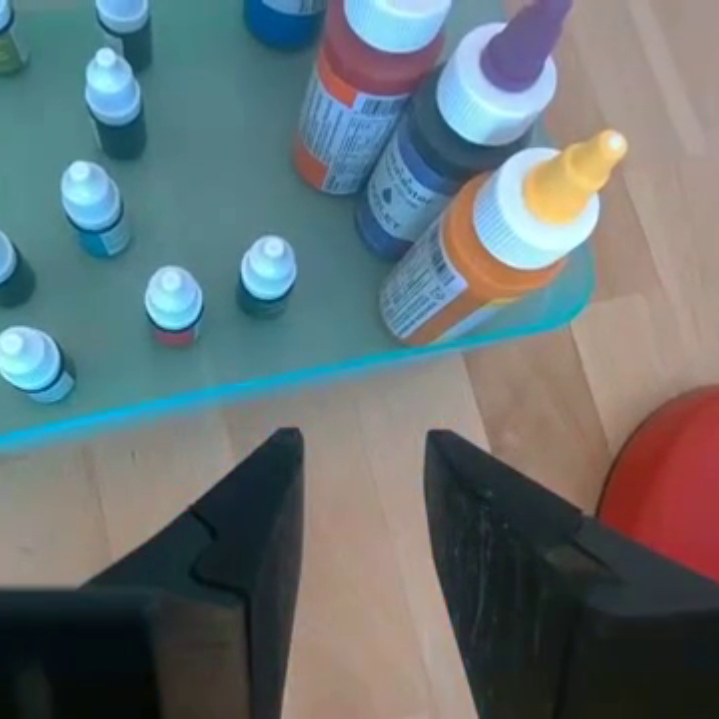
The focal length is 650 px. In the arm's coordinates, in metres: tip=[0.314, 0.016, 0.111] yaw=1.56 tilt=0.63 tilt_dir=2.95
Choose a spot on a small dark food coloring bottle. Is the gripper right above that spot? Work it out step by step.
Small dark food coloring bottle: pixel (266, 280)
Going straight down, the gripper lands at: (281, 499)
Gap right in the image ≈ -0.009 m
Gap up in the image ≈ 0.066 m
Image right, in the arm's axes = (cos(yaw), sin(yaw)) = (cos(1.56), sin(1.56)) = (0.011, 1.000)
Image up, in the arm's axes = (-sin(yaw), cos(yaw)) = (-1.000, 0.011)
Move = gap right × image right + gap up × image up = -0.009 × (0.011, 1.000) + 0.066 × (-1.000, 0.011) = (-0.066, -0.008) m
Target = tip + move = (0.314, 0.016) + (-0.066, -0.008) = (0.248, 0.008) m
Distance to move = √((-0.066)² + (-0.008)²) = 0.066 m
Lined up (within 0.02 m)? 0.066 ≥ 0.02, so no
